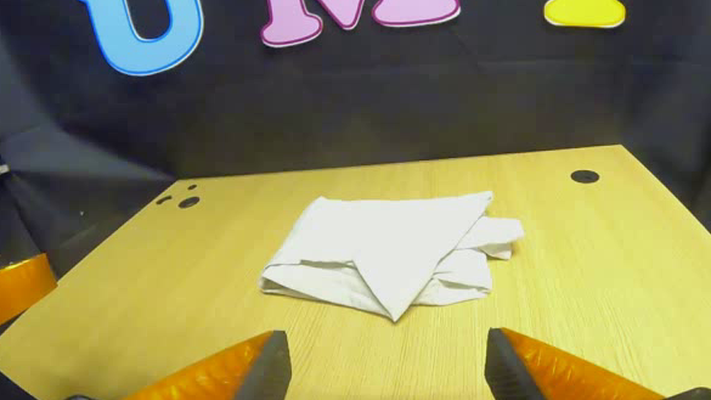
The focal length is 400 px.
depth from camera for the trousers @ (385, 251) Answer: Approximately 506 millimeters
From this vantage point, how far off is the table @ (636, 309)? Answer: Approximately 346 millimeters
When you look at this photo, can you tell me which of the two, the surface at (82, 37) or the surface at (605, 212), is positioned farther away from the camera that took it? Answer: The surface at (82, 37)
Looking at this photo, what's the depth of the surface at (207, 172)? Answer: Approximately 931 millimeters
Is the surface at (188, 34) farther from the camera than the surface at (462, 324)? Answer: Yes
